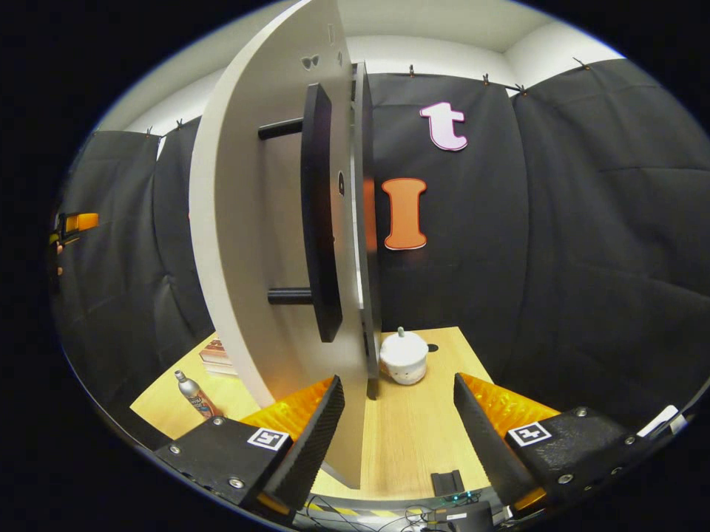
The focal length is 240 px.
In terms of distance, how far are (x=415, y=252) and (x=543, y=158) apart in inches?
9.33

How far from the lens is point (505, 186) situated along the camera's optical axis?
25.3 cm

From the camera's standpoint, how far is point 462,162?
0.256 m

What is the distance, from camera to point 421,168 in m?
0.266

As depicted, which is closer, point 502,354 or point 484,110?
point 484,110

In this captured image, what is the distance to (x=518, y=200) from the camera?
0.254m

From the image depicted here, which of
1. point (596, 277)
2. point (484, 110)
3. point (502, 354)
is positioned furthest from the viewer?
point (502, 354)

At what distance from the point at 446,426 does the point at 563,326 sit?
0.702ft

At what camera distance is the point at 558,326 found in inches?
8.33

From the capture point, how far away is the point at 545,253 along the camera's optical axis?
237 millimetres

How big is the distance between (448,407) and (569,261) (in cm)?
23.4

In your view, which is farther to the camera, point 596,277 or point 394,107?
point 394,107

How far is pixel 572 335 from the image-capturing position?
184 millimetres

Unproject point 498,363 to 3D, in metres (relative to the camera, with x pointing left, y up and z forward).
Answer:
(-0.235, -0.187, 0.310)

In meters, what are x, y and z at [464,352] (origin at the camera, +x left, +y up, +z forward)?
(-0.123, -0.115, 0.234)

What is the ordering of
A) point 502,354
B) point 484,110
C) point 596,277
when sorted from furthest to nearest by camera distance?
point 502,354
point 484,110
point 596,277

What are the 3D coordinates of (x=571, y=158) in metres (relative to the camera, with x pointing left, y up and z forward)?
(-0.246, 0.152, 0.161)

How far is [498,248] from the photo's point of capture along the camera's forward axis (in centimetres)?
27.4

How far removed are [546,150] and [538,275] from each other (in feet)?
0.664

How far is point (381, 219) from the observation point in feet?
0.946

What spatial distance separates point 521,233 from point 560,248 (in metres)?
0.064

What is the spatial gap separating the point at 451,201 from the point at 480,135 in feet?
0.399

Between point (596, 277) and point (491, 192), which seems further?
point (491, 192)
